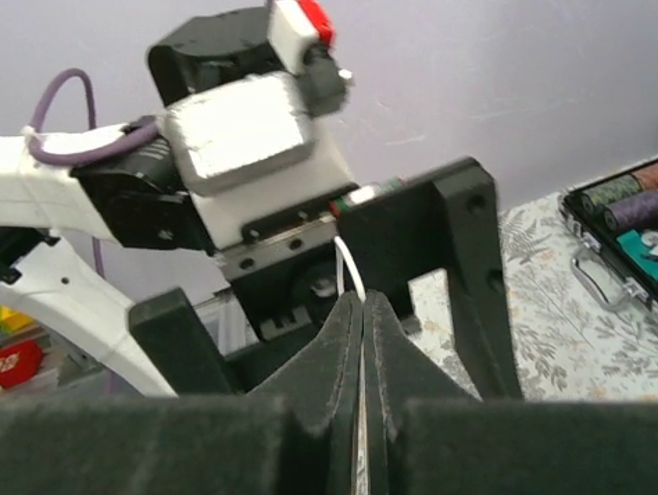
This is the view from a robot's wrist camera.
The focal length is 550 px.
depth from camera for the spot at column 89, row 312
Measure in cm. 51.7
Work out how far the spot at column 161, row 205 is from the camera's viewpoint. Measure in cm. 29.7
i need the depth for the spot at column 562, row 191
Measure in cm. 80.9
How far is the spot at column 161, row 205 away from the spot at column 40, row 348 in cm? 75.8
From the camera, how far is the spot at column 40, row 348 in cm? 92.6
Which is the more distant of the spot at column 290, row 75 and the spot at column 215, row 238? spot at column 215, row 238
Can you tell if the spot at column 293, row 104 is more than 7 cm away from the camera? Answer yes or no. yes
